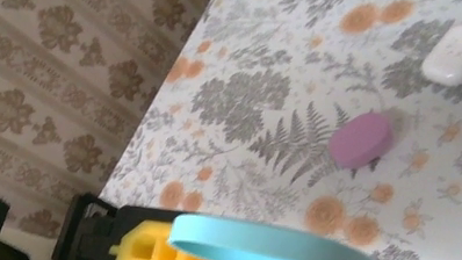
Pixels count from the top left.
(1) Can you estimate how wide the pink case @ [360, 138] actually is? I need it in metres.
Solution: I'd estimate 0.061 metres.
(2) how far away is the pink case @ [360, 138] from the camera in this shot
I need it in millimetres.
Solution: I'd estimate 431 millimetres.
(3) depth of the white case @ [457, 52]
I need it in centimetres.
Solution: Its depth is about 40.3 centimetres.
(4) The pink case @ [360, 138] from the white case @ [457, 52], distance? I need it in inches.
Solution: Straight line: 4.4 inches.
